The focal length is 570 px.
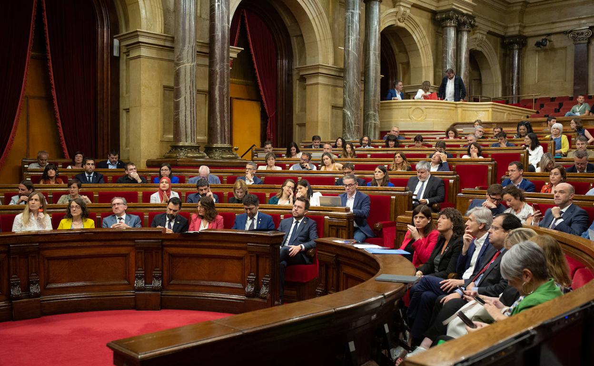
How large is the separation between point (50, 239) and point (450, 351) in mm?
3794

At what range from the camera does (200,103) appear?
10.4 m

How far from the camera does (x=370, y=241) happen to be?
535 cm

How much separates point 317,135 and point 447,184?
6002mm

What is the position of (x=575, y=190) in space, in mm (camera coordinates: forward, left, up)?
(5891, -2851, -80)

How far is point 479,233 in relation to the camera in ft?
12.5

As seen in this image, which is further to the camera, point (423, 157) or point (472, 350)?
point (423, 157)

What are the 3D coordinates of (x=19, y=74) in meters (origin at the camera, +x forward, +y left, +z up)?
(9.45, 4.56, 1.78)

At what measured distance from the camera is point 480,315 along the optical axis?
2.71 m

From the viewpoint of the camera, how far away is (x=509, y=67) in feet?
65.9

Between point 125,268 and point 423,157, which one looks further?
point 423,157

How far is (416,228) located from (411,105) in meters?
9.41

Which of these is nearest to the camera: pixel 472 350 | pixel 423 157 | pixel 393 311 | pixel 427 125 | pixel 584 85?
pixel 472 350

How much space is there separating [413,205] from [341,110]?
7.67 m

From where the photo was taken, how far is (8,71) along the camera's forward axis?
368 inches

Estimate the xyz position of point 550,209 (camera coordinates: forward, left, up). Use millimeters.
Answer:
(4543, -2003, -209)

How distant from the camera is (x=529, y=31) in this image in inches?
774

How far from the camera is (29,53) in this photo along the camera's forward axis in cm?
954

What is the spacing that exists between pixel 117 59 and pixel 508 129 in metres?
7.62

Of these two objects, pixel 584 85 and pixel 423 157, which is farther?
pixel 584 85

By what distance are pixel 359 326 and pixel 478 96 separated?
15.7 m

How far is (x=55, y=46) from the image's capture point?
9797 mm

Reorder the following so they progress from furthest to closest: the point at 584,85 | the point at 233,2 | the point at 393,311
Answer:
the point at 584,85
the point at 233,2
the point at 393,311
